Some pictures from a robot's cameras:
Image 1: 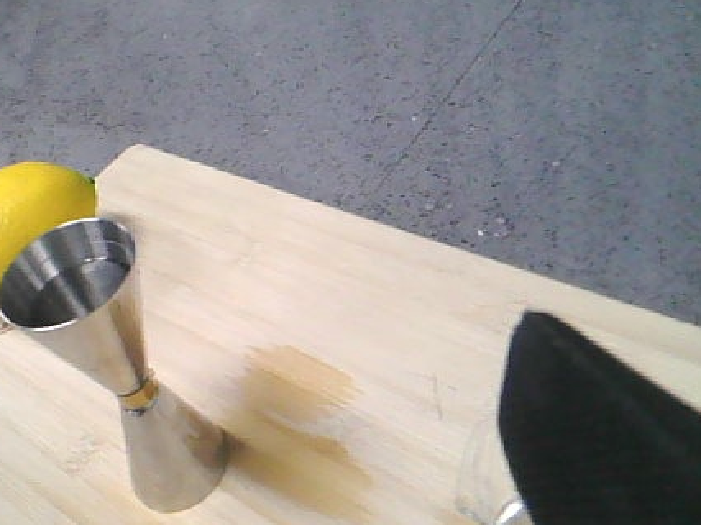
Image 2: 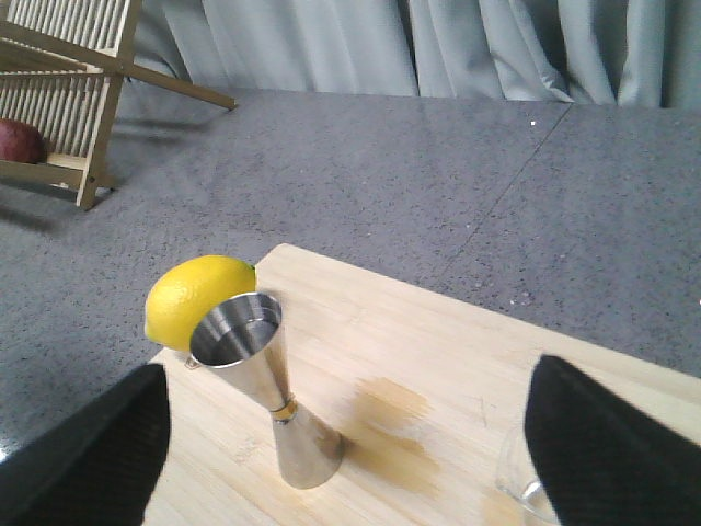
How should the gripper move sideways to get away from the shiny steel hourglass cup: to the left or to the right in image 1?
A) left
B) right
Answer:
B
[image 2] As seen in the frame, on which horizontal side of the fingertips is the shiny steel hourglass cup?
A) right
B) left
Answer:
B
